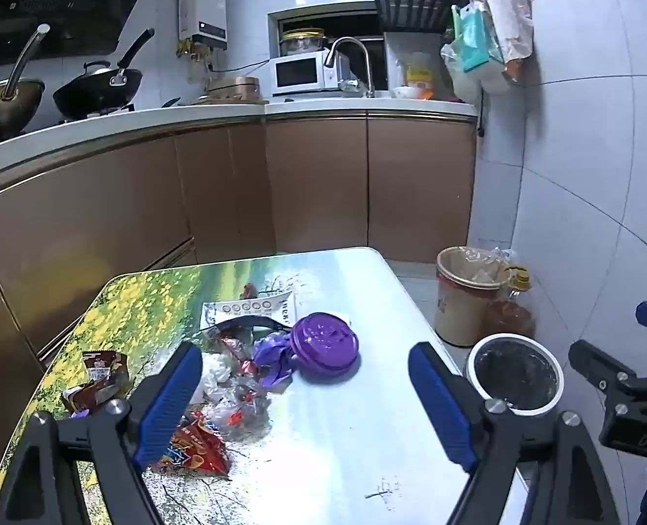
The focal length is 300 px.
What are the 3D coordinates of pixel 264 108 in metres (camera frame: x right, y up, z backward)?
(-0.246, 0.663, -1.153)

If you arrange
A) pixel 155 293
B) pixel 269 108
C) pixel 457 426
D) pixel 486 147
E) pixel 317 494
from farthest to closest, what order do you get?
pixel 269 108
pixel 486 147
pixel 155 293
pixel 317 494
pixel 457 426

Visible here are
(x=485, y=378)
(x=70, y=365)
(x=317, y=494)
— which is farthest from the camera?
(x=485, y=378)

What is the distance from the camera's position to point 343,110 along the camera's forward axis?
110.6cm

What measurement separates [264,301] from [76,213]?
432 mm

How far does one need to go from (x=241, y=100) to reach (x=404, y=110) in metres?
0.640

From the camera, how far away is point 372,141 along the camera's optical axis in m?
1.138

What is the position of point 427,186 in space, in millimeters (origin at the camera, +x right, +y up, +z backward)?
(433, 314, -1165)

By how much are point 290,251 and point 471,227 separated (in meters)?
0.852

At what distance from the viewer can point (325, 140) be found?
46.48 inches

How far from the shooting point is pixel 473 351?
1.931 ft

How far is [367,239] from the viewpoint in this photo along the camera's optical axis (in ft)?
4.404

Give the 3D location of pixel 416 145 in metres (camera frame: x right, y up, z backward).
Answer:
(0.376, 0.466, -1.101)

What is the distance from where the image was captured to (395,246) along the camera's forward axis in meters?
1.327

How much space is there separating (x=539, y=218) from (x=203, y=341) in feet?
3.145

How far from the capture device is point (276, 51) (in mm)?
1536

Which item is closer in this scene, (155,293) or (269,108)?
(155,293)

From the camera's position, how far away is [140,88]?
1058 mm

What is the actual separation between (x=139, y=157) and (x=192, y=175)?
0.712 feet

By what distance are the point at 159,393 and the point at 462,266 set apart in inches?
42.76

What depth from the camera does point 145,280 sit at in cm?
53.3

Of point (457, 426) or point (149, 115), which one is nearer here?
point (457, 426)

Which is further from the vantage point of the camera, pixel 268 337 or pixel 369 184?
pixel 369 184
